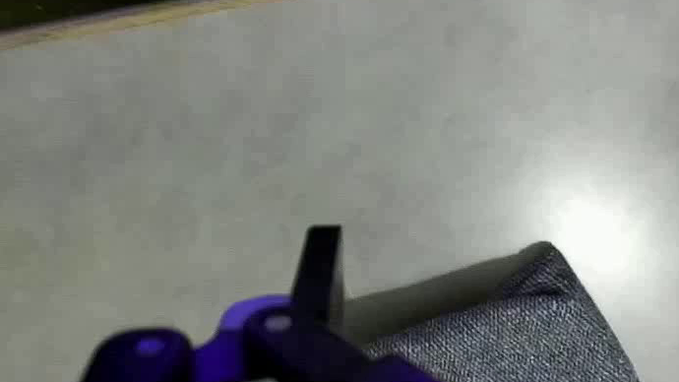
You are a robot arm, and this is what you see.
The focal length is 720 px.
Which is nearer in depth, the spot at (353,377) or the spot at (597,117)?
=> spot at (353,377)
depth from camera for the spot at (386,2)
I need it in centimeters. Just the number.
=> 46
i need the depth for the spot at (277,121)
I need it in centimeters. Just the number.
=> 49
